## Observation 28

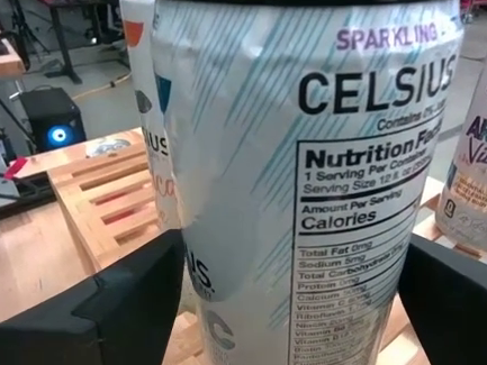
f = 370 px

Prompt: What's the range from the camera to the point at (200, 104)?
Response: approx. 62 mm

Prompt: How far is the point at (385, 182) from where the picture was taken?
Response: approx. 64 mm

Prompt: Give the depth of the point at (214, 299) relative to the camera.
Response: approx. 86 mm

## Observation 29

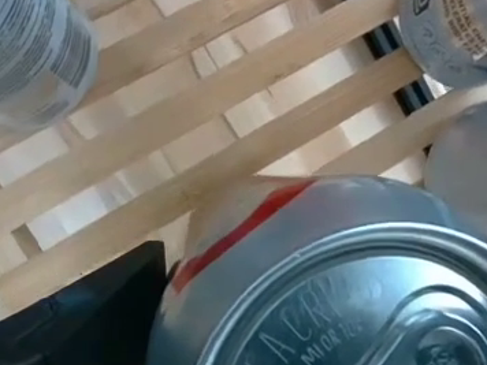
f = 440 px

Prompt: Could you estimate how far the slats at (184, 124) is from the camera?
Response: approx. 174 mm

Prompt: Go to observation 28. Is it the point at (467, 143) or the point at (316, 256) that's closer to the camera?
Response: the point at (316, 256)

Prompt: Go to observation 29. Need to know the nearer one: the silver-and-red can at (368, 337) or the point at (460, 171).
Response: the silver-and-red can at (368, 337)

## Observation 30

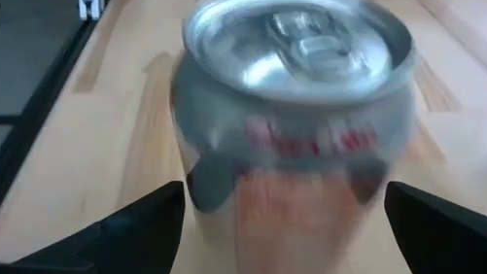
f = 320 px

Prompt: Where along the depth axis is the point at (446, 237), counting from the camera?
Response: approx. 74 mm

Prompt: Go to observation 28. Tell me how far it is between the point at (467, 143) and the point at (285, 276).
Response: approx. 182 mm

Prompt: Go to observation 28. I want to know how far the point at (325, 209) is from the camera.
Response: approx. 65 mm

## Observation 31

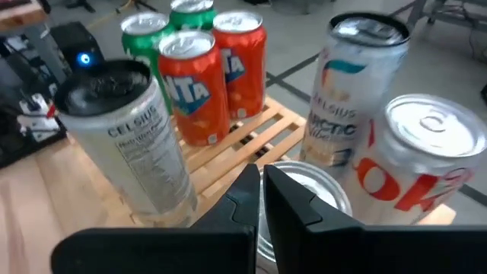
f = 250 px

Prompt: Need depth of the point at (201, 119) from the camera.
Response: approx. 266 mm

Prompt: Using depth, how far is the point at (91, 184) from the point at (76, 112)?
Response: approx. 425 mm

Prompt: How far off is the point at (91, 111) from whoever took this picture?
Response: approx. 124 mm

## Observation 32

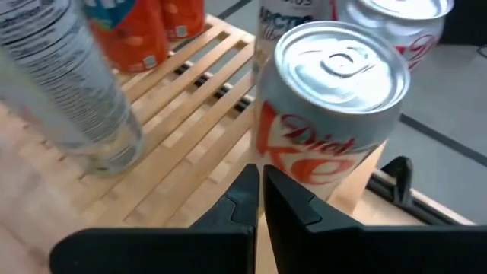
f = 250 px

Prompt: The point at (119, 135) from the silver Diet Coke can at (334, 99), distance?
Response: approx. 143 mm

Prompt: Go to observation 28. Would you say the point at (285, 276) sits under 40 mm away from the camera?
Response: no

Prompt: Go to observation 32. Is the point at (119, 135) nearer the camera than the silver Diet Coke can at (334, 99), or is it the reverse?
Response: the silver Diet Coke can at (334, 99)

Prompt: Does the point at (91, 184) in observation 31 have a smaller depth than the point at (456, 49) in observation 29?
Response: no

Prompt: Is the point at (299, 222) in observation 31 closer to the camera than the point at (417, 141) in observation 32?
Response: yes

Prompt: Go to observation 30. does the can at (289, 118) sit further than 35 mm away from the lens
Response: yes

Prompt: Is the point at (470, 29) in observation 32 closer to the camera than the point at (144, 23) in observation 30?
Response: no

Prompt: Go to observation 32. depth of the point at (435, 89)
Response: approx. 1646 mm

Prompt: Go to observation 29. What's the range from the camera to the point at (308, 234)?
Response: approx. 64 mm

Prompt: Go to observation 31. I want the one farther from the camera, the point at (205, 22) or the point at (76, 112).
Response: the point at (205, 22)

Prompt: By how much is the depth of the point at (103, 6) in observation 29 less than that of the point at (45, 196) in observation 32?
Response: 184 mm

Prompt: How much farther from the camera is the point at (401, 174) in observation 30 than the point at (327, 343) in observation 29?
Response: 132 mm

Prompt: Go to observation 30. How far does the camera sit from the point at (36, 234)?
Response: approx. 171 mm

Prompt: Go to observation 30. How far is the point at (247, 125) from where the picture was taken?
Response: approx. 72 mm

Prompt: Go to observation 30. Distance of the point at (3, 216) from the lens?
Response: approx. 179 mm

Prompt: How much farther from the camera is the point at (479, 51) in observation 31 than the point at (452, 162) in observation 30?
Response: 1910 mm

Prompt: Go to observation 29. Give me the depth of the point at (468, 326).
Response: approx. 64 mm

